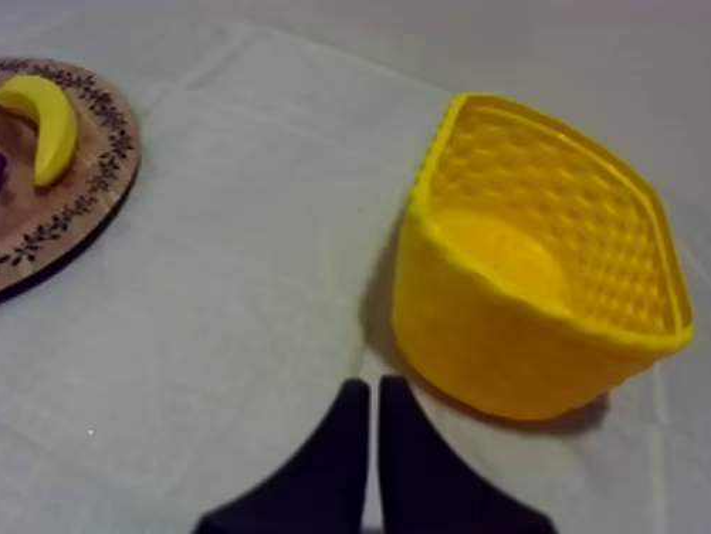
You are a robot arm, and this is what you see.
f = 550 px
Estimate the distance from the camera to the basket near x=542, y=263.

About 0.435 meters

Estimate the distance from the camera to pixel x=264, y=97.

About 0.502 meters

Estimate the distance from the camera to pixel x=545, y=487.

About 0.294 meters

Estimate the distance from the camera to pixel x=301, y=395.

About 0.299 meters

Estimate the distance from the camera to pixel x=165, y=418.

About 0.267 meters

Estimate the distance from the camera to pixel x=172, y=141.

About 0.421 meters

Work out how far pixel x=215, y=361 is from the camera's viewpoint.

About 0.299 meters

